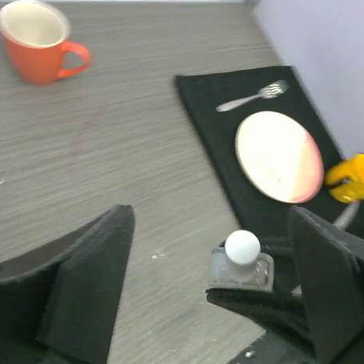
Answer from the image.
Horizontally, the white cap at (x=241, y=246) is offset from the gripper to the right.
